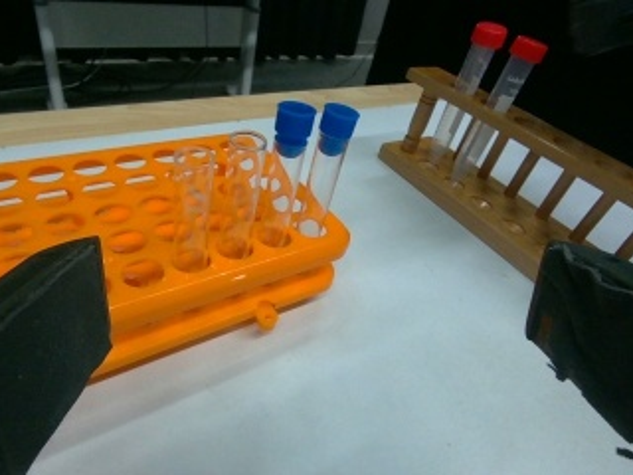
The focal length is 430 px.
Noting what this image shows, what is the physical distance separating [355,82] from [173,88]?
1010mm

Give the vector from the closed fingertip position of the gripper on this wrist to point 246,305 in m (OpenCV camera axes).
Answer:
(-0.034, 0.027, 0.100)

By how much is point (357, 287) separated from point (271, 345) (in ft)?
0.239

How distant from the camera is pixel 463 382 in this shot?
0.775 ft

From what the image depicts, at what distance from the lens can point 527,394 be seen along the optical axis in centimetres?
24.0

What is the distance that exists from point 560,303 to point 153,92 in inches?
78.09

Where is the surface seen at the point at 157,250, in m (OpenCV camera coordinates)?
(-0.074, 0.006, 0.193)

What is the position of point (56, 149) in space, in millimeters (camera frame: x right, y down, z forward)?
(-201, -68, 313)

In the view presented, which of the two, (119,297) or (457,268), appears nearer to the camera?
(119,297)

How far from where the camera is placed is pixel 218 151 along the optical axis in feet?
0.888

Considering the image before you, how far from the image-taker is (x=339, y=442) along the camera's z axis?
7.65 inches

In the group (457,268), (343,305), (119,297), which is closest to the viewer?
(119,297)

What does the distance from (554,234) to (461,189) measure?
0.076m

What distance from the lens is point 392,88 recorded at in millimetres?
637

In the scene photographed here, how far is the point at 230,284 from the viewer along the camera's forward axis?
0.195 meters

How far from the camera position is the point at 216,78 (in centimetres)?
204.6

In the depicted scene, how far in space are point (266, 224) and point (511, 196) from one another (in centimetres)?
25.2

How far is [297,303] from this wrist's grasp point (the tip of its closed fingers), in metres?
0.142

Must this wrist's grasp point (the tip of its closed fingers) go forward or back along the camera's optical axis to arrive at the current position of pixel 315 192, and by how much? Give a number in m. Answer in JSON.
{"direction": "forward", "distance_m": 0.098}

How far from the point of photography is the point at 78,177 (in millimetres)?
220

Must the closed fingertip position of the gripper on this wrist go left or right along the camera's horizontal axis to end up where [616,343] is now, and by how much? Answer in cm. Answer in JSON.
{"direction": "right", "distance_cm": 4.7}

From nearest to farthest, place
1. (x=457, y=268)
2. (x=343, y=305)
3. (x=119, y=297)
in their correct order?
(x=119, y=297) < (x=343, y=305) < (x=457, y=268)

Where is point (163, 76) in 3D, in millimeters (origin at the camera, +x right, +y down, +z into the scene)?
(-717, -754, 1945)

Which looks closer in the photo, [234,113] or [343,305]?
[343,305]

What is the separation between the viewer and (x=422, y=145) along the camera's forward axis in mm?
419

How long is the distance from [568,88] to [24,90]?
1.861m

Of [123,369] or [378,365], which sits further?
[378,365]
